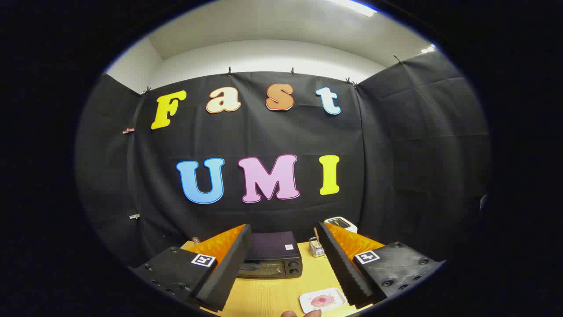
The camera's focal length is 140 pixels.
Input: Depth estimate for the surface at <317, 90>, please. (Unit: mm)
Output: approximately 926 mm
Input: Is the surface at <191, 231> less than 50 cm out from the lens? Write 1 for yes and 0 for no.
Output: 0
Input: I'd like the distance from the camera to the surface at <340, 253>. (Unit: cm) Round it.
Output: approximately 8 cm
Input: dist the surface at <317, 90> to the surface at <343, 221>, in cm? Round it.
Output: approximately 107 cm
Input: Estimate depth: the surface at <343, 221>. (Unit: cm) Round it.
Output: approximately 77 cm
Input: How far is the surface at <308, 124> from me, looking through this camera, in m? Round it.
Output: approximately 0.90 m
